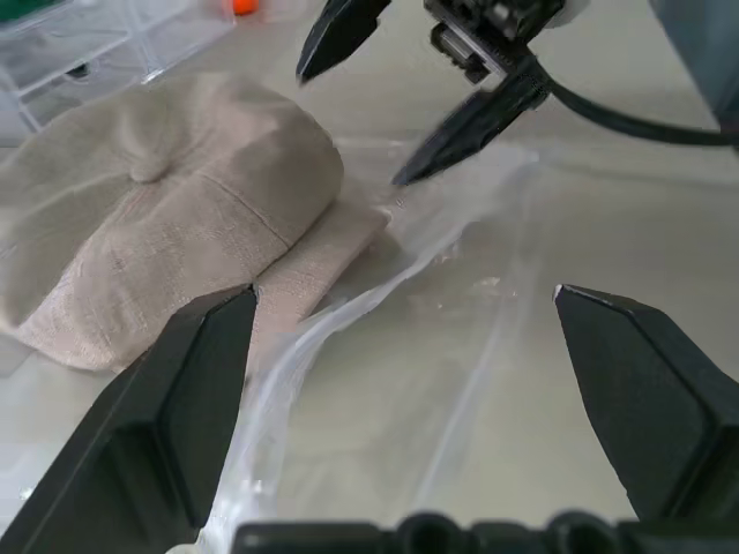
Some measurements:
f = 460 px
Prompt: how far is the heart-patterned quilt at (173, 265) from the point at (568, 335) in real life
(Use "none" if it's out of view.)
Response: none

Prompt: Would the point at (307, 268) be farther from the viewpoint than the point at (140, 382)? (yes/no)
Response: yes

